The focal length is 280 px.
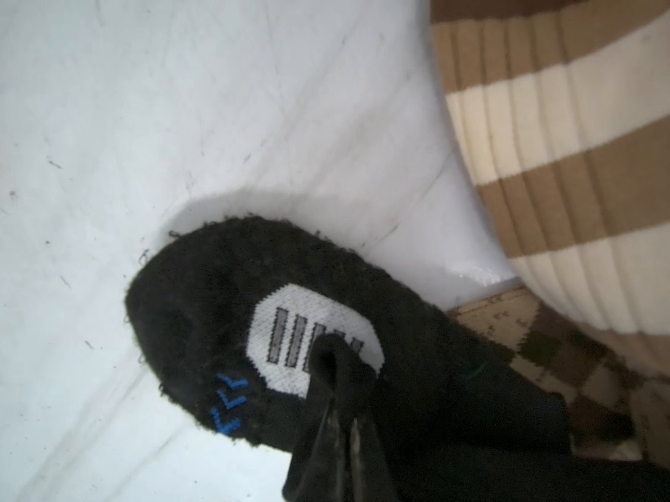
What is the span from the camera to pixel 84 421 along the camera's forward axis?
0.163m

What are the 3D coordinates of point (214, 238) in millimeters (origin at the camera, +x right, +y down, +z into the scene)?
(-42, -4, 100)

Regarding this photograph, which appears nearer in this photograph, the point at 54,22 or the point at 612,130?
the point at 612,130

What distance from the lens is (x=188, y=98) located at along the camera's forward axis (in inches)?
3.85

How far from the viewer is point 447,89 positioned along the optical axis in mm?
75

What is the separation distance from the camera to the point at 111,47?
9.8 cm

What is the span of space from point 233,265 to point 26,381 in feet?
0.523

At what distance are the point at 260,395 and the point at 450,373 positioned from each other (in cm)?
7.3

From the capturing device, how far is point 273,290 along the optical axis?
10.2 centimetres

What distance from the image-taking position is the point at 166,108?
0.100 m

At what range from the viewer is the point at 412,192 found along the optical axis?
93 millimetres

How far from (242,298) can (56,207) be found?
90mm

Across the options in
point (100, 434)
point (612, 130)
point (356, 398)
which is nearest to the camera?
point (612, 130)

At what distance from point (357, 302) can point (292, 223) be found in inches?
1.40

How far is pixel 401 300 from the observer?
0.094 meters

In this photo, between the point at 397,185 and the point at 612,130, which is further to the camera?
the point at 397,185

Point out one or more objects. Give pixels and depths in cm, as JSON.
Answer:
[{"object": "black sock", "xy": [201, 304], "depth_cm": 10.0}]

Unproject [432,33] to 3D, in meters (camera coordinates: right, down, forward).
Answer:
(0.026, -0.054, 0.073)
